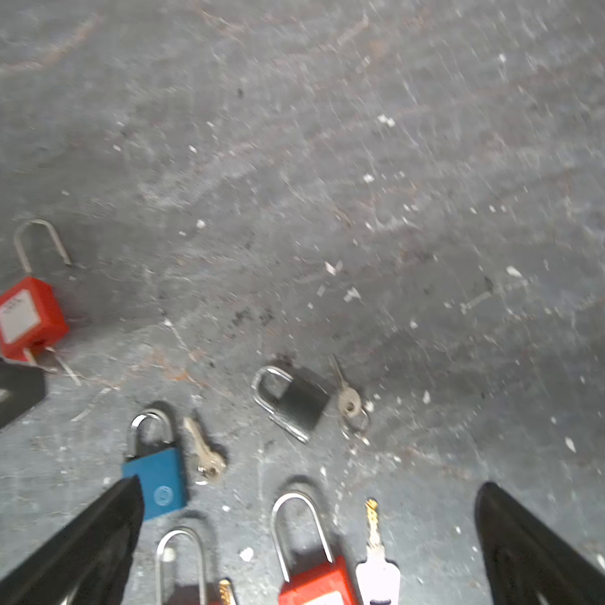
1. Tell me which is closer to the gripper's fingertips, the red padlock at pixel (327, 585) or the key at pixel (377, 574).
The red padlock
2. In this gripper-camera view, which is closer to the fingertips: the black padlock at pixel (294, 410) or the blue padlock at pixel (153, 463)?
The black padlock
